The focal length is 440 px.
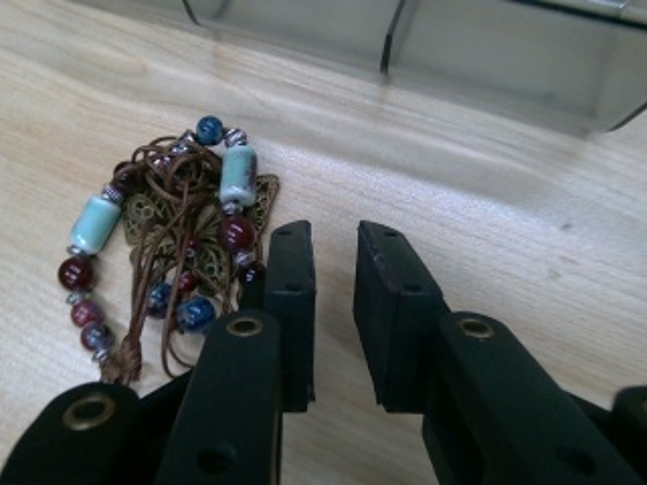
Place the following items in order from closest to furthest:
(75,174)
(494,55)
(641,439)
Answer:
(641,439)
(494,55)
(75,174)

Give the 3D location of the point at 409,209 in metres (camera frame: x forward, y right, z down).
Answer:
(0.126, 0.024, -0.009)

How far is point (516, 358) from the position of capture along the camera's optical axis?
65 mm

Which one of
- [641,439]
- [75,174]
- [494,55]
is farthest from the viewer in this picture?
[75,174]

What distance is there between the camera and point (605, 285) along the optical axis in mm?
119

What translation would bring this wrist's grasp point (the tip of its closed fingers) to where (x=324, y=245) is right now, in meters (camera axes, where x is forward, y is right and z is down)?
(0.011, -0.002, -0.006)

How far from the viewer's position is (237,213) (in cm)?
11.5

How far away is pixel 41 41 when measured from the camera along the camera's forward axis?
0.14 meters

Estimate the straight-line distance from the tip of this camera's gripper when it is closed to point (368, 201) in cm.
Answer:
2.6

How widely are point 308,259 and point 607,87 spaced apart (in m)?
0.08

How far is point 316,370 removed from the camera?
116mm

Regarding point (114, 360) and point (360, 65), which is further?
point (360, 65)

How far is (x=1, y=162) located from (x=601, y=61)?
16.8 cm

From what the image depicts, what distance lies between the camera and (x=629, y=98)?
105 millimetres

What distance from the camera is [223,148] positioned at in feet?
0.43

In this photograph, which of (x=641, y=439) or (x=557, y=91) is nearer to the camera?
(x=641, y=439)

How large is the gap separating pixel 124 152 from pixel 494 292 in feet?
0.38

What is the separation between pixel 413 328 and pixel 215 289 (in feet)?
0.21

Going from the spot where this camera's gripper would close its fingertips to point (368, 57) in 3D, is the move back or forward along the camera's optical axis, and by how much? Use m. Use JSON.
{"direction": "forward", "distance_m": 0.018}

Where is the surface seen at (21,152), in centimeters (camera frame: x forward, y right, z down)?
(13.5, -9.7, -2.9)

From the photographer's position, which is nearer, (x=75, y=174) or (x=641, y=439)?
(x=641, y=439)

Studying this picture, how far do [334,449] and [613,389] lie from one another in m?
0.07

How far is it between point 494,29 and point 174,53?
9.8 cm

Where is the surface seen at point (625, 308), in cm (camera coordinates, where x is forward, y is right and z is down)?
(11.8, 7.8, 1.7)

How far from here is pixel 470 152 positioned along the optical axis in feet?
0.42

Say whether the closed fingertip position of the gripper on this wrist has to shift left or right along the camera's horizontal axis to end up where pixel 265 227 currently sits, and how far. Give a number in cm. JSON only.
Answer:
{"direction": "left", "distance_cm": 1.9}

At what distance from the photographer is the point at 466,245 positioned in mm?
123
